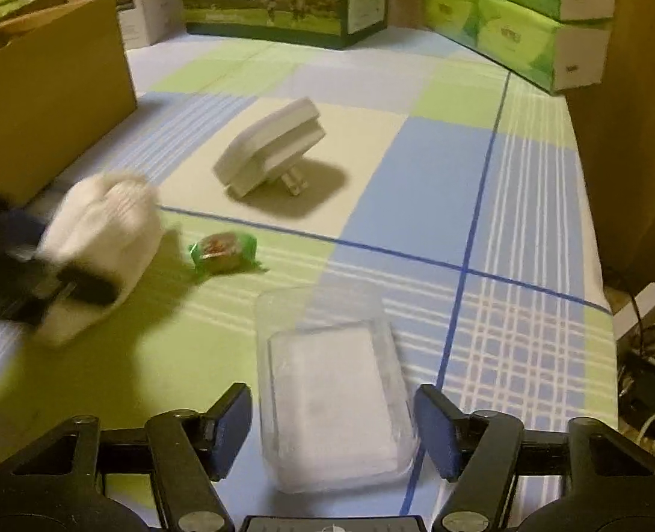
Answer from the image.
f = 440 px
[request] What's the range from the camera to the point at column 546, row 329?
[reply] The point at column 546, row 329 has a depth from the camera of 0.215 m.
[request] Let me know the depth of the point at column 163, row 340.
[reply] The scene depth at the point at column 163, row 340 is 0.220 m.
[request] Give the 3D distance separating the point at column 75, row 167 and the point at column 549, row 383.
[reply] The distance separating the point at column 75, row 167 and the point at column 549, row 383 is roughly 0.395 m.
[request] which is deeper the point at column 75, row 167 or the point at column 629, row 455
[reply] Between the point at column 75, row 167 and the point at column 629, row 455, the object deeper in the scene is the point at column 75, row 167.
